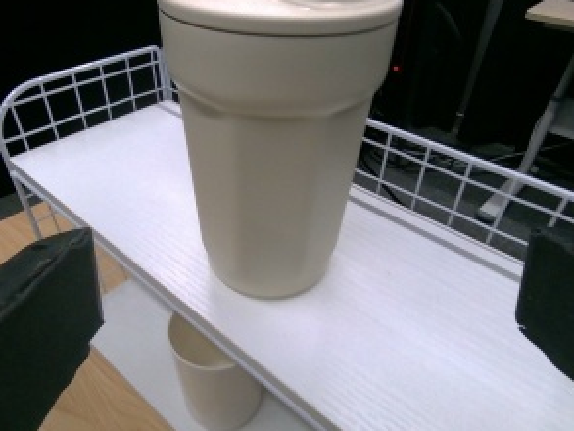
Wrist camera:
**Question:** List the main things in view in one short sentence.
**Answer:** In view are a beige lidded cup, an open beige container, a white shelf rack with wire rails, a wood-look floor and two dark gripper fingers.

**Question:** What's farther from the viewpoint: point (x=408, y=281) or point (x=238, y=163)?
**Answer:** point (x=408, y=281)

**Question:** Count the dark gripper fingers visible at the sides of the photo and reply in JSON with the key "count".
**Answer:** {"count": 2}

**Question:** Is it the top shelf at (x=402, y=304) or the tumbler at (x=277, y=140) that's closer to the camera?
**Answer:** tumbler

**Question:** What's the camera depth reading for the cup at (x=212, y=384)? In cm, please. Number only.
**Answer:** 29.2

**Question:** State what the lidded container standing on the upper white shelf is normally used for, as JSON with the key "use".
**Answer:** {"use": "holding drinks"}

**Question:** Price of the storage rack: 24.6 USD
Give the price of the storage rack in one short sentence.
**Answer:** The storage rack costs 24.6 USD.

**Question:** depth from camera for point (x=98, y=175)
In cm, please. Number only.
**Answer:** 29.7

